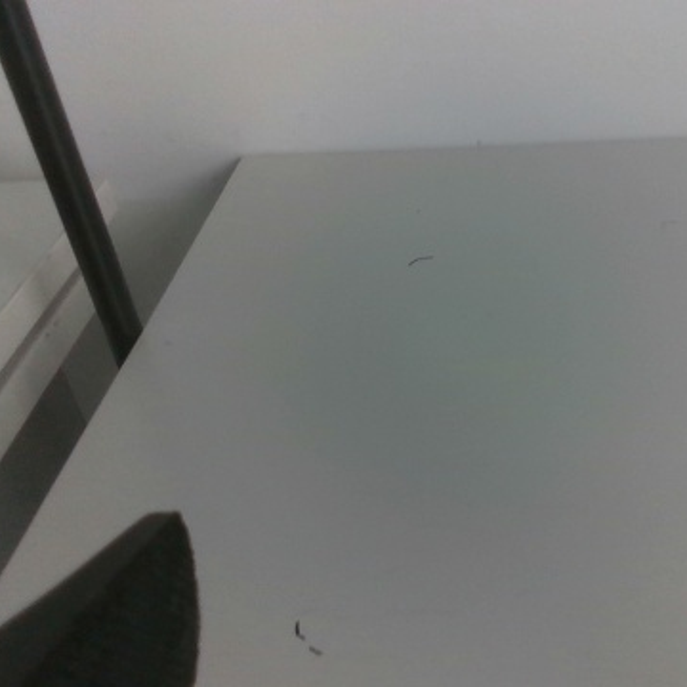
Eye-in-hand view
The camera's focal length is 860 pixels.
would 40 centimeters of forward travel leave the gripper short of the dark rod -> nope
Up-down offset from the TCP line to the dark rod, per the wrist camera, in centimetres? -> up: 1.4 centimeters
How much do the fingers need to go left or right to get in line with the dark rod, in centimetres? -> left: 18.0 centimeters
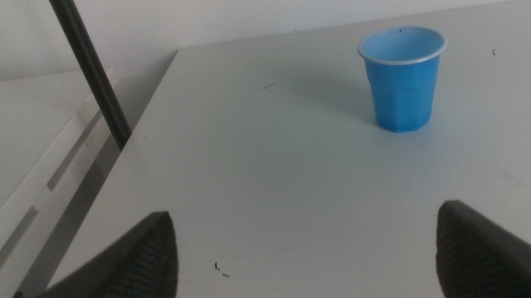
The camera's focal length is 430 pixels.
would 70 centimeters of forward travel leave the gripper short of the cup -> nope
How much do the fingers need to go left or right to get in line with the dark rod, in centimetres? -> left: 19.2 centimeters
